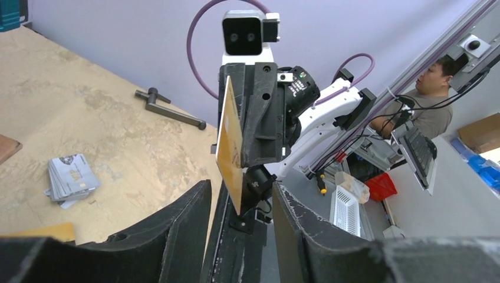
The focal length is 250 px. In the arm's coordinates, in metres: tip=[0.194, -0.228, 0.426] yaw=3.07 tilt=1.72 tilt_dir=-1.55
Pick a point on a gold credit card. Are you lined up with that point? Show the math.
Gold credit card: pixel (230, 127)
Spot straight below the gripper: (236, 189)
Offset right in the picture: about -0.019 m
Offset up in the picture: about 0.022 m
Picture right, in the arm's axes = (cos(yaw), sin(yaw)) = (cos(3.07), sin(3.07)) = (-0.997, 0.072)
Picture up, in the arm's axes = (-sin(yaw), cos(yaw)) = (-0.072, -0.997)
Move = offset right * picture right + offset up * picture up = -0.019 * (-0.997, 0.072) + 0.022 * (-0.072, -0.997) = (0.017, -0.023) m
Goal = tip + move = (0.194, -0.228) + (0.017, -0.023) = (0.211, -0.251) m
Distance to move = sqrt(0.017^2 + (-0.023)^2) = 0.029 m
Lined up (within 0.02 m)? 0.029 >= 0.02, so no
